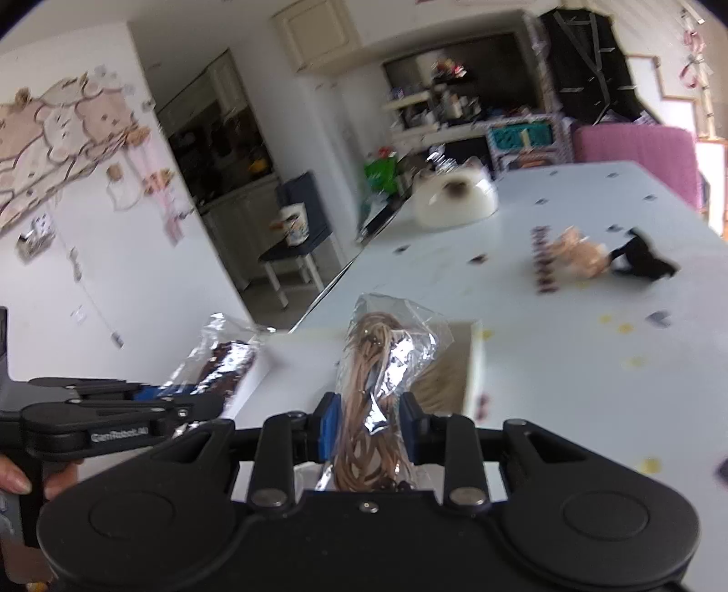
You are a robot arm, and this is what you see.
range to the point at (554, 191):
67.2 centimetres
camera range to the point at (131, 545):
3.5 centimetres
the tan scrunchie near (580, 257) observed depth:
36.5 centimetres
viewer distance to the point at (432, 33):
145.3 centimetres
estimated depth of the point at (580, 220):
51.1 centimetres
measured distance the point at (385, 150) to the tan scrunchie near (580, 257):
222.7 centimetres
direct distance the point at (131, 545)–the point at (554, 191):
85.6 centimetres
